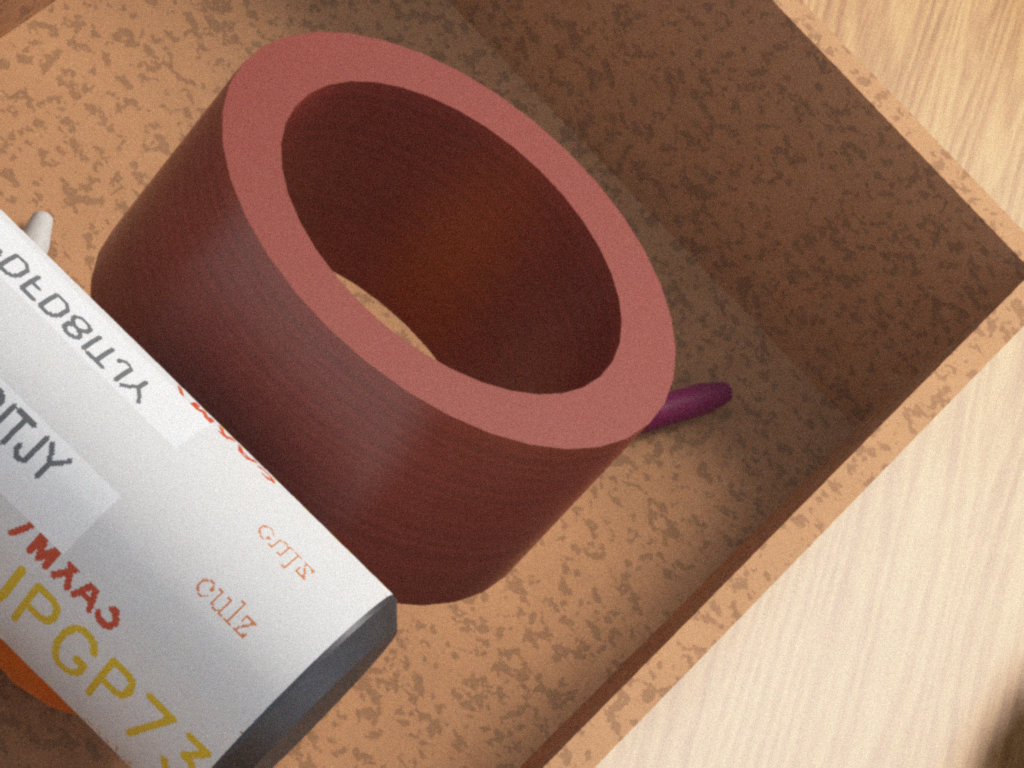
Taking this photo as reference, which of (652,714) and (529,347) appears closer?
(529,347)

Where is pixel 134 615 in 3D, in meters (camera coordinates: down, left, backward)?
(0.039, 0.063, -0.654)

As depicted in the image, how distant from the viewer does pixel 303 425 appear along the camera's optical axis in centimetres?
69.6

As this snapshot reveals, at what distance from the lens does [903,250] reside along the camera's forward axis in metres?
0.850

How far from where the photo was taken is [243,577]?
0.656 meters

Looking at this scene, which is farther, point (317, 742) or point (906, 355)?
point (906, 355)

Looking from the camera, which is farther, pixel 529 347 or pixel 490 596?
pixel 490 596

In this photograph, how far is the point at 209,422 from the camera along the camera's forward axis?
67.6 centimetres

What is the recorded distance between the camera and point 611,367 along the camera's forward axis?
2.390 ft

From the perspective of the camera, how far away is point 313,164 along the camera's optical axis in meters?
0.759

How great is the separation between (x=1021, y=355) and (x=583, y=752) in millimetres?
249

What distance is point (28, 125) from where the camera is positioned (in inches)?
32.20

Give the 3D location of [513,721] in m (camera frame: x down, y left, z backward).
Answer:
(0.069, 0.000, -0.802)

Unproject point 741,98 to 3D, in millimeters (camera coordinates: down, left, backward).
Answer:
(-63, -50, -855)

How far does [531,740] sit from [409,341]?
9.4 cm

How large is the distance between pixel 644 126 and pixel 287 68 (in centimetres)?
16.3

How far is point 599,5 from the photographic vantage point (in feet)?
2.838

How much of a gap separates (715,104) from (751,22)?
2.6 cm

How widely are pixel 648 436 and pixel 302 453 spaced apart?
17.1 centimetres

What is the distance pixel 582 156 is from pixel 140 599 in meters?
0.262

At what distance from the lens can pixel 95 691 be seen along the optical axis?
0.662 m
